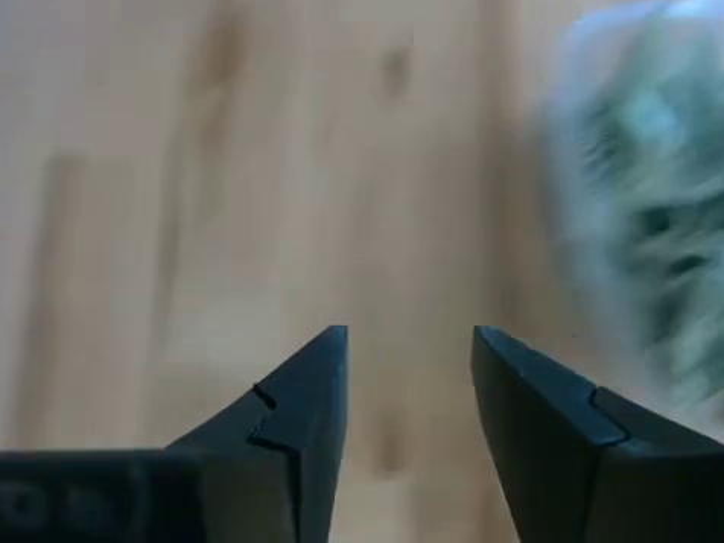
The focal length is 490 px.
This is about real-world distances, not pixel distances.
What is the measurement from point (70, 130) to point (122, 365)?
0.289ft

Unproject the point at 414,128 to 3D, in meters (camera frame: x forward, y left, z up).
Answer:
(0.194, -0.021, 0.056)

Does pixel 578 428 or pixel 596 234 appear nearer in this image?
pixel 578 428

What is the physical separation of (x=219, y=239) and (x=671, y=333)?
15.3 cm

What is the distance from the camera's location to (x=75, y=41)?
187 millimetres

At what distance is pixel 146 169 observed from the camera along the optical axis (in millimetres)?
182

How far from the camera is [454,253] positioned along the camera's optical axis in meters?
0.187

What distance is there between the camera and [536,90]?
0.663ft

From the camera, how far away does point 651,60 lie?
0.529ft

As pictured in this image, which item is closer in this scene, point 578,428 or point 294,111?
point 578,428

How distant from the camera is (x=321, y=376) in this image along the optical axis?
0.260 feet

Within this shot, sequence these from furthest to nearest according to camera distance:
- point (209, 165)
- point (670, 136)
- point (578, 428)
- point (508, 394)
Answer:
point (209, 165) > point (670, 136) > point (508, 394) > point (578, 428)

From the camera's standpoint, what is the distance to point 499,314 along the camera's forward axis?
18.5cm

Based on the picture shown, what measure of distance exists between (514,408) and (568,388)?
1.1 cm

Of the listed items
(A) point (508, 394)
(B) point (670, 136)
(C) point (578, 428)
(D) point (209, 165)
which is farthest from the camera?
(D) point (209, 165)

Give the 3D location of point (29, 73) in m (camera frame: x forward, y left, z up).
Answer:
(0.183, 0.123, 0.073)

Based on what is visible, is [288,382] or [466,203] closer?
[288,382]

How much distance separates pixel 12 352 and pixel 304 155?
0.121m

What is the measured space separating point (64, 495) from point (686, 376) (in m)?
0.171

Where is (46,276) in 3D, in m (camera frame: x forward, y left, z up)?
(0.172, 0.109, -0.002)

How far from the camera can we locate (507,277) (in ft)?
0.615

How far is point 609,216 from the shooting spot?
6.32 inches

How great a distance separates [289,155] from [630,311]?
0.435ft
